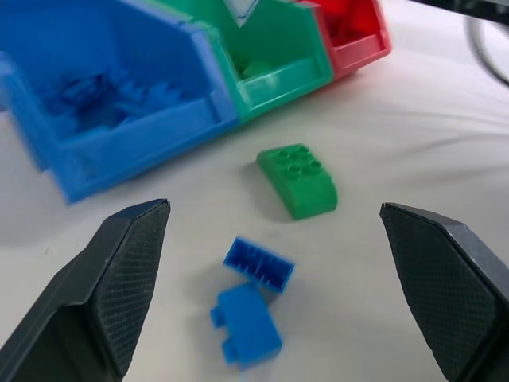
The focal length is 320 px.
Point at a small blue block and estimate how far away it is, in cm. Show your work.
Position in the image: (255, 341)
Edge pixels: (229, 290), (258, 362)
Span in pixels = √((258 - 229)² + (362 - 290)²) = 78 px
Physical span ≈ 3.2 cm
Distance = focal length × physical span / span in pixels = 320 × 3.2 / 78 = 13.1 cm
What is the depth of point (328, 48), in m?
0.279
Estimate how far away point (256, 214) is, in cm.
19.3
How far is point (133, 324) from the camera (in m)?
0.073
